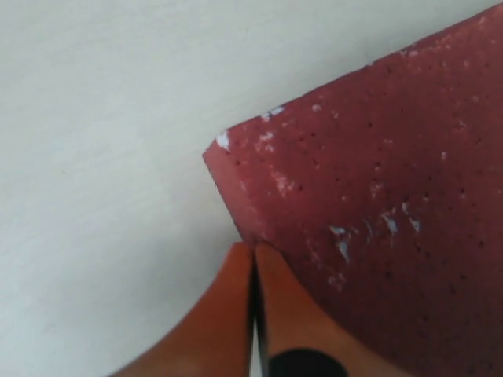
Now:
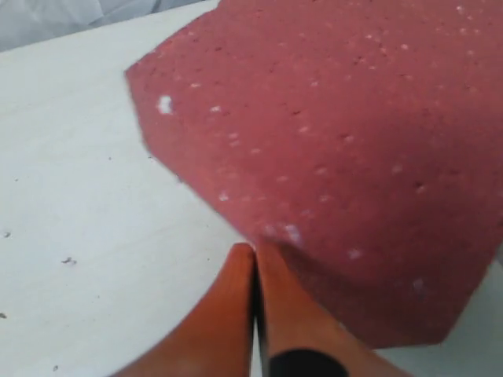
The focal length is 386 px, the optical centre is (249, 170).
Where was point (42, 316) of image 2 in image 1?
out of view
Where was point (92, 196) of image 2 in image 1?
out of view
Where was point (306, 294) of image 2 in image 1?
on the gripper
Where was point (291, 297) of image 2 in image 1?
on the gripper
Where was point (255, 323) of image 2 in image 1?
on the gripper
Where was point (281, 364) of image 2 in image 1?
on the gripper
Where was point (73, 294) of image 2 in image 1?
out of view
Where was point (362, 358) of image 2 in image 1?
on the gripper
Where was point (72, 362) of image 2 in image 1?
out of view
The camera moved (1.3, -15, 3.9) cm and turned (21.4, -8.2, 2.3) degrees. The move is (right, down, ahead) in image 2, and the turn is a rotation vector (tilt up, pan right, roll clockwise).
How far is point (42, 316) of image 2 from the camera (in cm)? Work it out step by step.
Match in image 1: out of view, so can't triangulate
Depth by eye ≈ 17.6 cm
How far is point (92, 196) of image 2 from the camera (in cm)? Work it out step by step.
Match in image 1: out of view, so can't triangulate
Depth by eye ≈ 20.6 cm
